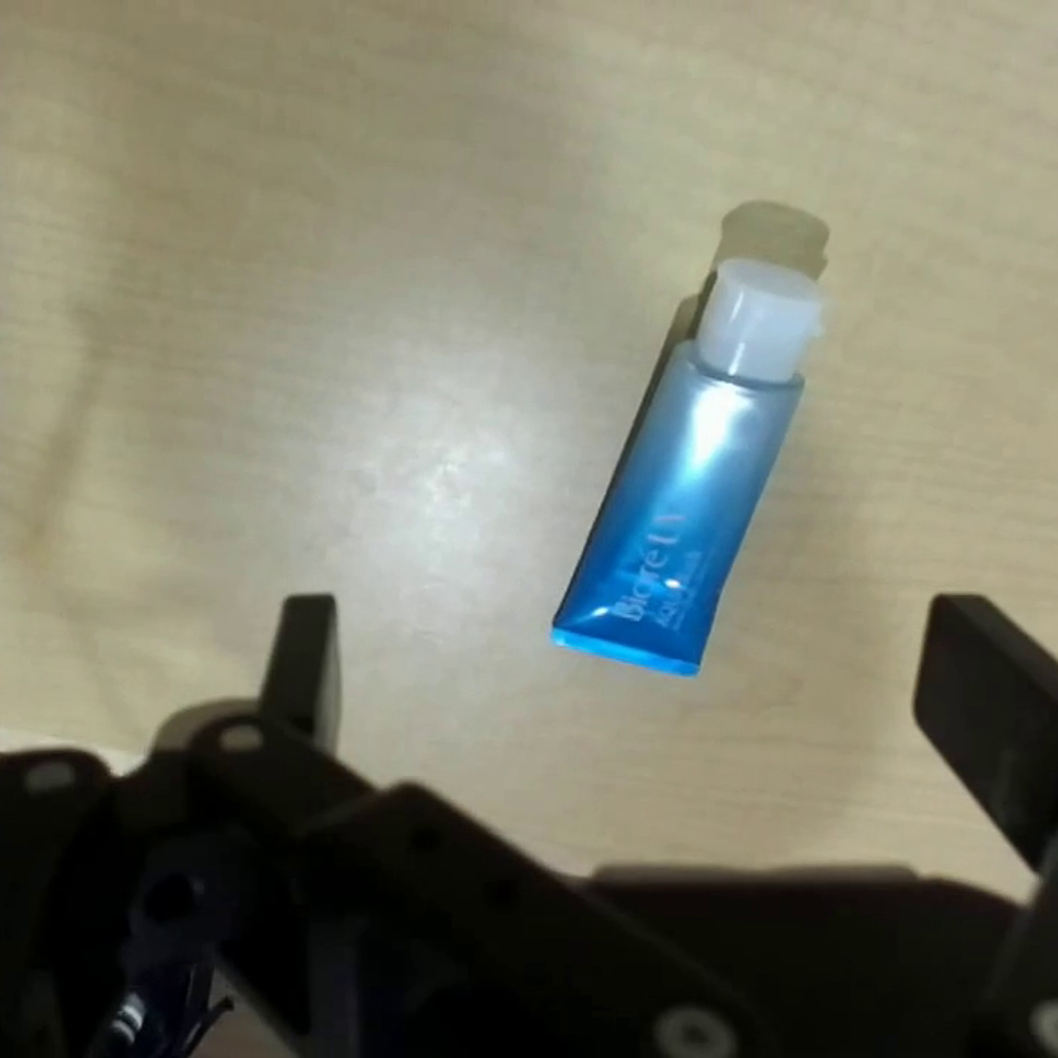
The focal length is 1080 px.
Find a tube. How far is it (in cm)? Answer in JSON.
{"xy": [634, 619], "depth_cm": 36.9}
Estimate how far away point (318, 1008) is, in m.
0.100
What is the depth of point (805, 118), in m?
0.297
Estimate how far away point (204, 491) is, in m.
0.376
